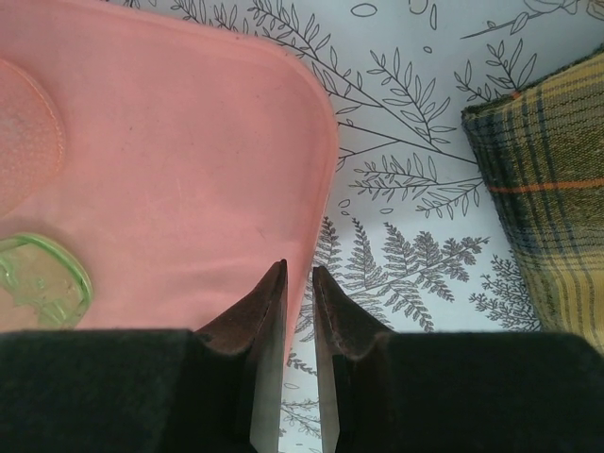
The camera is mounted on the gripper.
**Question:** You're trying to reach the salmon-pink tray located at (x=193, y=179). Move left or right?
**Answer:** The salmon-pink tray located at (x=193, y=179)? left.

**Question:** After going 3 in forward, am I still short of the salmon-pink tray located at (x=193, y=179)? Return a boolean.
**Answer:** false

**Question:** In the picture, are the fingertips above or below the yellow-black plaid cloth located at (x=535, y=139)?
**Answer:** In the picture, the fingertips are below the yellow-black plaid cloth located at (x=535, y=139).

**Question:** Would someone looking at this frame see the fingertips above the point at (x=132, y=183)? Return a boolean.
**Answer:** False.

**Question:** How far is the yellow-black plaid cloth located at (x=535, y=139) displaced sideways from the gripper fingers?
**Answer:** Maybe 2.5 in to the right.

